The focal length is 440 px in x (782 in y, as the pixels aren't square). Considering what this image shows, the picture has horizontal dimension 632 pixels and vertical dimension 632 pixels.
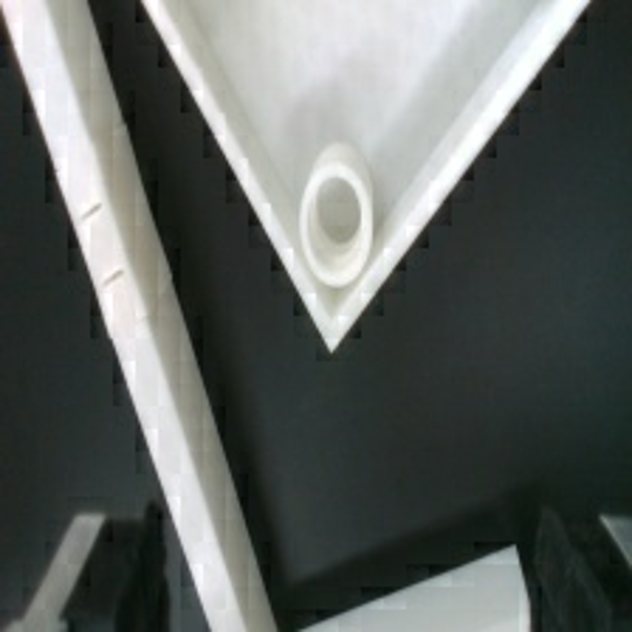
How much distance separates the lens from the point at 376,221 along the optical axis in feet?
0.72

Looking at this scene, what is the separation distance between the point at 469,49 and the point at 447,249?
5.3cm

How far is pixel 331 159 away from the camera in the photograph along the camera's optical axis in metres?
0.20

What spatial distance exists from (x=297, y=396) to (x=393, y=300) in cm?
6.1

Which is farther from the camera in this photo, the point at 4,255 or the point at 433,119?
the point at 4,255

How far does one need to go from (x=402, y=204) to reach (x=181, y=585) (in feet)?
0.64

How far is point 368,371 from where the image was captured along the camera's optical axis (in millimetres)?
238

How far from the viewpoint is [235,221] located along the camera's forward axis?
0.23 metres

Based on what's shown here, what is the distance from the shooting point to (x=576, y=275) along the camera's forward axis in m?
0.22

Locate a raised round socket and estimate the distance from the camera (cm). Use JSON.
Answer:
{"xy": [337, 213], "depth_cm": 21.9}

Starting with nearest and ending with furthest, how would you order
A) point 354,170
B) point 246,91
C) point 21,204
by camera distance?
1. point 354,170
2. point 246,91
3. point 21,204

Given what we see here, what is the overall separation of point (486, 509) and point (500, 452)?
0.02m

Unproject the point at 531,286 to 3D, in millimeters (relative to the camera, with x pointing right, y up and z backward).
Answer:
(105, 7, -221)

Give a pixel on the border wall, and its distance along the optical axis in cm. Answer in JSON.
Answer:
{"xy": [128, 311], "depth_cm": 21.9}

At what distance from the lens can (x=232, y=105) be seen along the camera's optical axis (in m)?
0.21

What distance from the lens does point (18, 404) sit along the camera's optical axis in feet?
0.89

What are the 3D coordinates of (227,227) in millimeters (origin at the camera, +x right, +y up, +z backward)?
(-48, 24, -229)

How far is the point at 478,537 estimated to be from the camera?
25.2 cm

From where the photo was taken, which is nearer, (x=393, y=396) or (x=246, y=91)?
(x=246, y=91)
